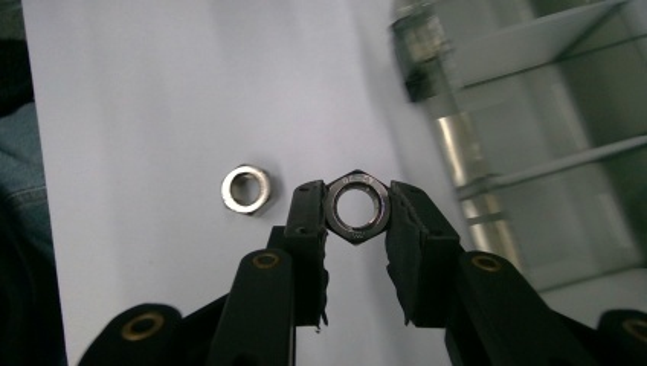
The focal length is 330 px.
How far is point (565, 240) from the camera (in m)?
0.14
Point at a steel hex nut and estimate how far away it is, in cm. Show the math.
Location: (356, 180)
Opposite edges: (357, 173), (357, 243)
Span in pixels = 243 - 173 = 70 px
Actual span: about 2.1 cm
Depth = focal length * actual span / span in pixels = 330 * 2.1 / 70 = 9.9 cm
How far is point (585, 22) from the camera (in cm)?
12.2
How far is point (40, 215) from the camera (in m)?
0.24
